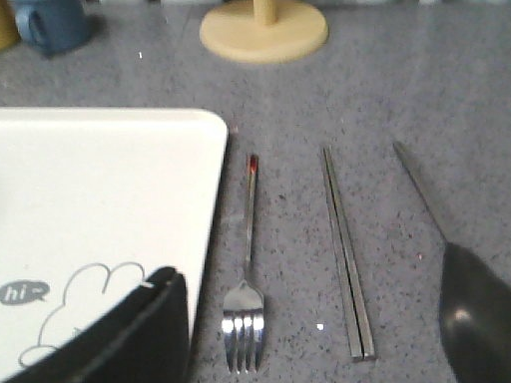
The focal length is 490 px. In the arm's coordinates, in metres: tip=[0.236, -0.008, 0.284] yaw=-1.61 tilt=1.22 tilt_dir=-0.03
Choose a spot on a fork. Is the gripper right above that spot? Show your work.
Fork: pixel (243, 324)
Where the gripper would land: below the image
Error right in the image: about -0.051 m
Error up in the image: about 0.094 m
Image right, in the arm's axes = (cos(yaw), sin(yaw)) = (cos(-1.61), sin(-1.61)) = (-0.039, -0.999)
Image up, in the arm's axes = (-sin(yaw), cos(yaw)) = (0.999, -0.039)
Move = error right * image right + error up * image up = -0.051 * (-0.039, -0.999) + 0.094 * (0.999, -0.039) = (0.096, 0.047) m
Goal = tip + move = (0.236, -0.008) + (0.096, 0.047) = (0.332, 0.039) m
Length of the move = sqrt(0.096^2 + 0.047^2) = 0.107 m
Lined up (within 0.02 m)? 0.107 >= 0.02, so no
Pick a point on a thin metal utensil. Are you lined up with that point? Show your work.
Thin metal utensil: pixel (357, 325)
Where the gripper would land: below the image
Error right in the image: about 0.018 m
Error up in the image: about 0.096 m
Image right, in the arm's axes = (cos(yaw), sin(yaw)) = (cos(-1.61), sin(-1.61)) = (-0.039, -0.999)
Image up, in the arm's axes = (-sin(yaw), cos(yaw)) = (0.999, -0.039)
Move = error right * image right + error up * image up = 0.018 * (-0.039, -0.999) + 0.096 * (0.999, -0.039) = (0.095, -0.022) m
Goal = tip + move = (0.236, -0.008) + (0.095, -0.022) = (0.331, -0.030) m
Length of the move = sqrt(0.095^2 + (-0.022)^2) = 0.098 m
Lined up (within 0.02 m)? 0.098 >= 0.02, so no
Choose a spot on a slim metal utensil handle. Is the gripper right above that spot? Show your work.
Slim metal utensil handle: pixel (252, 161)
Where the gripper would land: below the image
Error right in the image: about -0.057 m
Error up in the image: about 0.241 m
Image right, in the arm's axes = (cos(yaw), sin(yaw)) = (cos(-1.61), sin(-1.61)) = (-0.039, -0.999)
Image up, in the arm's axes = (-sin(yaw), cos(yaw)) = (0.999, -0.039)
Move = error right * image right + error up * image up = -0.057 * (-0.039, -0.999) + 0.241 * (0.999, -0.039) = (0.243, 0.048) m
Goal = tip + move = (0.236, -0.008) + (0.243, 0.048) = (0.479, 0.040) m
Length of the move = sqrt(0.243^2 + 0.048^2) = 0.248 m
Lined up (within 0.02 m)? 0.248 >= 0.02, so no
